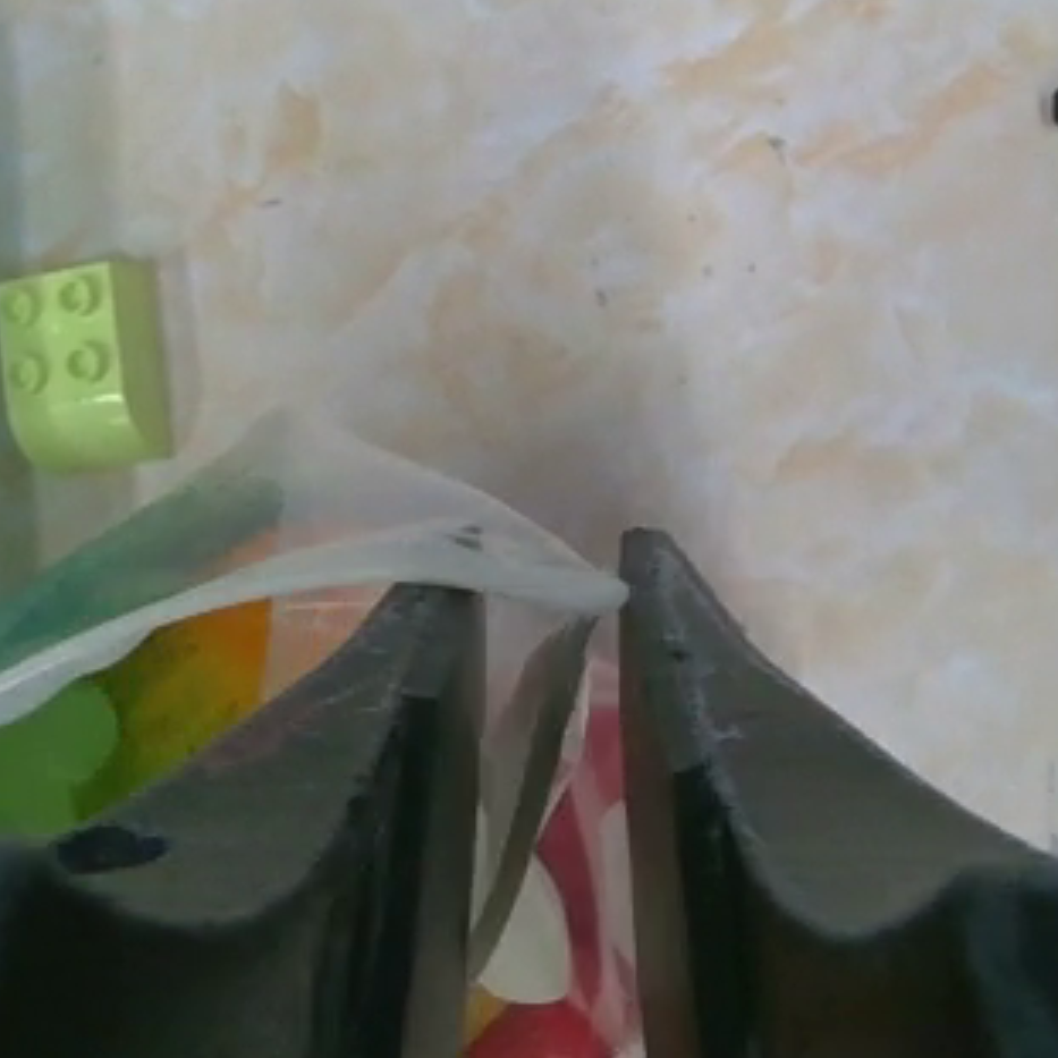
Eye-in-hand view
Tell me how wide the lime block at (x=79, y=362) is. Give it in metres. 0.039 metres
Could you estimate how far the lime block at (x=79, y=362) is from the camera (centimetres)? 34.6 centimetres
